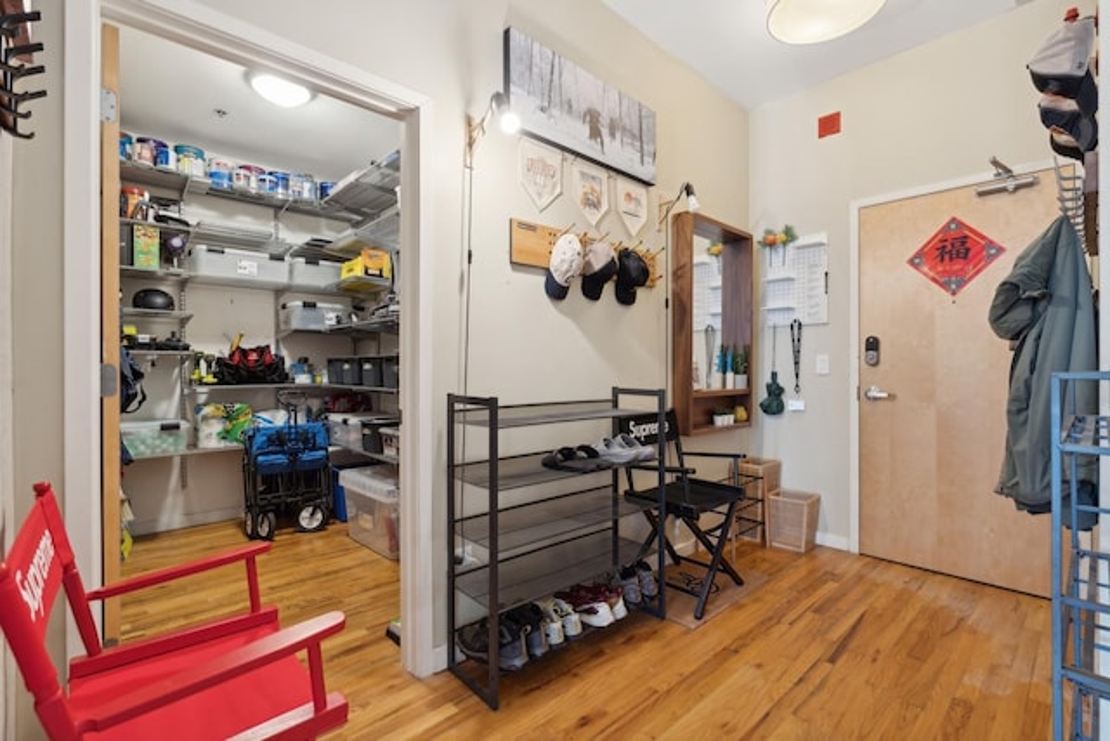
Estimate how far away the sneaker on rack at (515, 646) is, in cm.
185.8
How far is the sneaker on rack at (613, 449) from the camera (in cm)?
222.9
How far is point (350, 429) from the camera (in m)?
3.656
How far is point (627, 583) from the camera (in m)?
2.318
